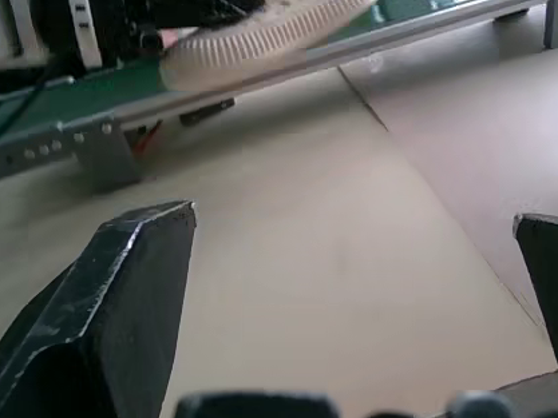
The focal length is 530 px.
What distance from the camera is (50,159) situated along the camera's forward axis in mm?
387

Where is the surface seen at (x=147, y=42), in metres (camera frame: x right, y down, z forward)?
(-0.090, -0.117, 0.374)

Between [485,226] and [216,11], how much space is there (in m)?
0.23

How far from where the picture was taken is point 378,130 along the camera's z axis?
449mm

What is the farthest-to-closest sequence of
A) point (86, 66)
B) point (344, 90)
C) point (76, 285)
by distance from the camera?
point (344, 90)
point (86, 66)
point (76, 285)

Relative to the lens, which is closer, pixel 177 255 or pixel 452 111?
pixel 177 255

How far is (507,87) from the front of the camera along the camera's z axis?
46.2 centimetres

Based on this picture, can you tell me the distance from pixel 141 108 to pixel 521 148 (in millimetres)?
280

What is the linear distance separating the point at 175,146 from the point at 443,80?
25.8 cm

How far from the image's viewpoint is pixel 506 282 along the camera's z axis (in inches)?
11.46

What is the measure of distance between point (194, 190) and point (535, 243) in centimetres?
34.2

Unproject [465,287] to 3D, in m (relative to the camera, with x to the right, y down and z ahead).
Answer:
(0.106, 0.045, 0.295)

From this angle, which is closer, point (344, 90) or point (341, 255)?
point (341, 255)

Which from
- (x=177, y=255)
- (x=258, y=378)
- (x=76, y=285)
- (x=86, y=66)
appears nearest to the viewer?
(x=76, y=285)

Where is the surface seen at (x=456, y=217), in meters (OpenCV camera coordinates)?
(0.119, 0.005, 0.344)

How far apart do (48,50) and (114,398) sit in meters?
0.34

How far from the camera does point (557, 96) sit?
431 millimetres

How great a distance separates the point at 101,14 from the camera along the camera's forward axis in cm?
34.6

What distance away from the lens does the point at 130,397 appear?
69 millimetres

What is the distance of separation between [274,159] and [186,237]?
1.096 feet

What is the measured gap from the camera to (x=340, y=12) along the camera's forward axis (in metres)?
0.40

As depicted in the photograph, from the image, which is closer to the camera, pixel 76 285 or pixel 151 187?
pixel 76 285

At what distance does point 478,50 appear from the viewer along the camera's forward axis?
1.717ft
